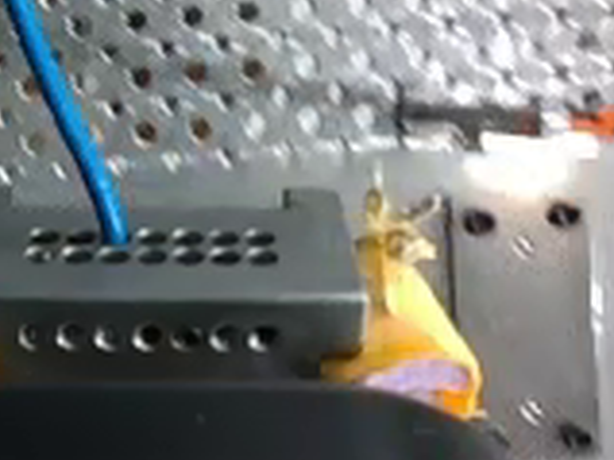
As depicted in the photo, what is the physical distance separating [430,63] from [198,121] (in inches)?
3.37

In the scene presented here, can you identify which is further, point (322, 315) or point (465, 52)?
point (465, 52)

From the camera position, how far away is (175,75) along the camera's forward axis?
1.344 feet

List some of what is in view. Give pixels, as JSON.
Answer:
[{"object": "dark connector", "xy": [144, 287]}]

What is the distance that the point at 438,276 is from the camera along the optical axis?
0.434m

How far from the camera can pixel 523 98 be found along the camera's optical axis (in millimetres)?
430

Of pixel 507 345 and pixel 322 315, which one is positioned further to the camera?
pixel 507 345

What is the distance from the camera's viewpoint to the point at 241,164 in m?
0.418

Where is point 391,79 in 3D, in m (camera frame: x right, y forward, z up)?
(0.030, 0.422, 0.054)

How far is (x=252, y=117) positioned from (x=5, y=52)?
92 mm

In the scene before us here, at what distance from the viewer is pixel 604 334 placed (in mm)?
447

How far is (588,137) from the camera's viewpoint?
0.434 meters

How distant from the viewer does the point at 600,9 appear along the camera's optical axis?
432 millimetres

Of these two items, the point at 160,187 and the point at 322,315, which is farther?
the point at 160,187

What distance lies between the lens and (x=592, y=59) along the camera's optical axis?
1.422 feet

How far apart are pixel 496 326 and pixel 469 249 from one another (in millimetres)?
30

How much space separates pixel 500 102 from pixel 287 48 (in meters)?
0.079

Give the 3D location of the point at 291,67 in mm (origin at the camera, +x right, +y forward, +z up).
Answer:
(-5, 416, 58)
